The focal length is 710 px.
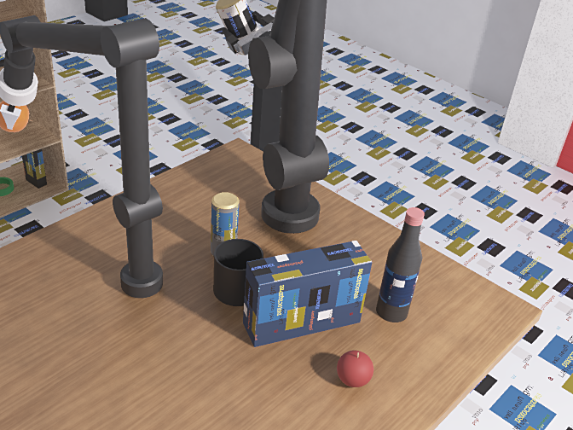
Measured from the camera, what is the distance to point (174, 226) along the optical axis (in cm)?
148.3

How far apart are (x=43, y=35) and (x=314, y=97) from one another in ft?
1.656

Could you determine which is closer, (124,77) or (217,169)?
(124,77)

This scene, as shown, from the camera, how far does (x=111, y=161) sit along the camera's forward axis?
287.0 cm

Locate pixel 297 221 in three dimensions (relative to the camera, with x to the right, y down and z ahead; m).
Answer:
(0.022, 0.013, 1.477)

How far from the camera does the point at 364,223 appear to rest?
1.545m

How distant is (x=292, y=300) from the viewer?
1195 millimetres

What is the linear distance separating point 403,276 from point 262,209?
39.5 cm

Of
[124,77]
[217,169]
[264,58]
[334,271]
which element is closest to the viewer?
[124,77]

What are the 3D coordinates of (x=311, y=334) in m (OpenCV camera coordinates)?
(0.045, 0.215, 1.267)

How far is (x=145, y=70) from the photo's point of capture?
105.9 cm

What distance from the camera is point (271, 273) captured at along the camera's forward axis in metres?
1.168

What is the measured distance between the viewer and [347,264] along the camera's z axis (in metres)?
1.203

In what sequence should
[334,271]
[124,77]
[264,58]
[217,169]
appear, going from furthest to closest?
[217,169]
[264,58]
[334,271]
[124,77]

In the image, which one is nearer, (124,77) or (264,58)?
(124,77)

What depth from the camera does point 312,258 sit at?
1208mm

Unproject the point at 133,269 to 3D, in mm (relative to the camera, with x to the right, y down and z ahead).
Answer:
(-280, 99, 1282)

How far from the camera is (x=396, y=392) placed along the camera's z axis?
1.179 m

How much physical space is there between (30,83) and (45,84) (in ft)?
3.387

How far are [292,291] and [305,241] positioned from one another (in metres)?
0.307

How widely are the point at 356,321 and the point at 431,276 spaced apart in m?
0.217

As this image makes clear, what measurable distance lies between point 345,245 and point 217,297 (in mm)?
266

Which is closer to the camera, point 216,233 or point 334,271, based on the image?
point 334,271
